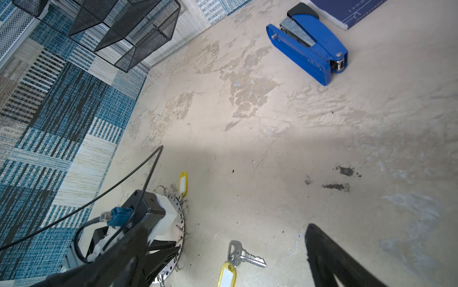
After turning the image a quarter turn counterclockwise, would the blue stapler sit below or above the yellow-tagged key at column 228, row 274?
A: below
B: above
B
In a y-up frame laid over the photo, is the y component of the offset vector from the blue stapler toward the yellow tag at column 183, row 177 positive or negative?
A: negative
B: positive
A
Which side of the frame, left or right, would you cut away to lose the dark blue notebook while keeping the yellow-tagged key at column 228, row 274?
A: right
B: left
A
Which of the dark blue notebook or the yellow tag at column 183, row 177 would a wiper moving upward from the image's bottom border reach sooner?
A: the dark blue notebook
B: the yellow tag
B
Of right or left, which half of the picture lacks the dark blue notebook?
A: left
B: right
A
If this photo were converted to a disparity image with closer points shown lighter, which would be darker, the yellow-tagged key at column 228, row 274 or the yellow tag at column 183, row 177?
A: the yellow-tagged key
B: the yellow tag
B
